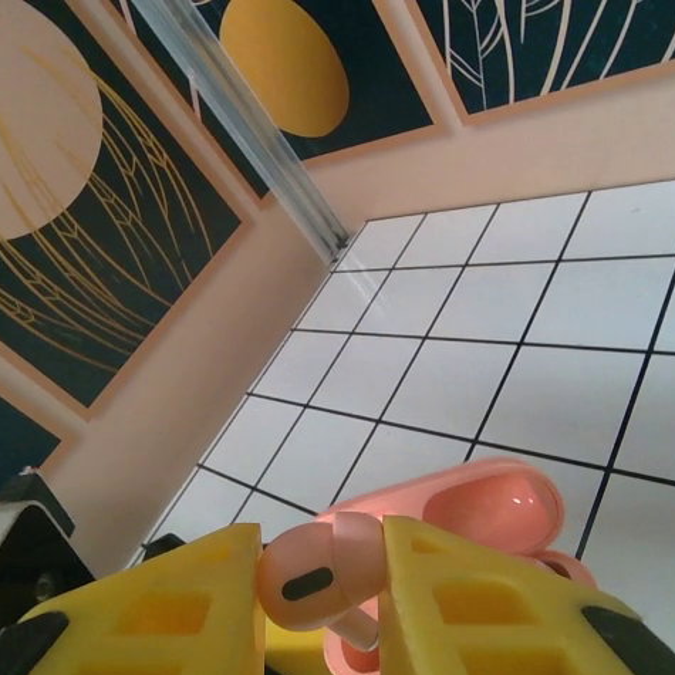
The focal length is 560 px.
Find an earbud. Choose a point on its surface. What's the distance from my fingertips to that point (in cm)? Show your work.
Where the fingertips would meet: at (319, 554), depth: about 9.3 cm
Earbud: at (321, 569), depth: about 8.0 cm
Forward = object depth - fingertip depth = 8.0 - 9.3 = -1.3 cm
Right of the fingertips: about 0.0 cm
Down from the fingertips: about -0.3 cm
Distance = sqrt(forward^2 + right^2 + down^2) = sqrt((-1.3)^2 + 0.0^2 + (-0.3)^2) = 1.3 cm
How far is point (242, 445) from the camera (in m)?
0.608
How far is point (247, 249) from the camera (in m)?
0.754
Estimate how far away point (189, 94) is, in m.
0.684
